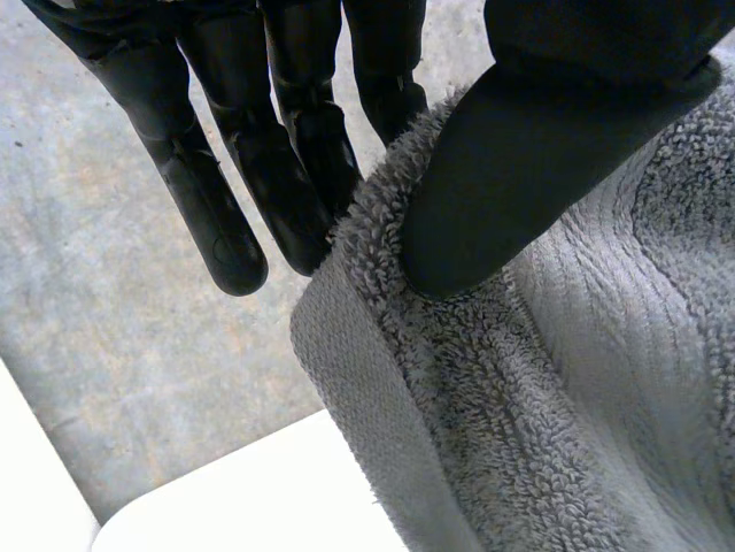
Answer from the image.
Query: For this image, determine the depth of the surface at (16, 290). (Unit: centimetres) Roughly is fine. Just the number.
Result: 55
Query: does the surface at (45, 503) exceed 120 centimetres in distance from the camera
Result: Nope
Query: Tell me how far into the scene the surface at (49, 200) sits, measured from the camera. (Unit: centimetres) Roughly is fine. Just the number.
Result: 54
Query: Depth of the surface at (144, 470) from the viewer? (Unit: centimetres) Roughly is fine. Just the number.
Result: 61
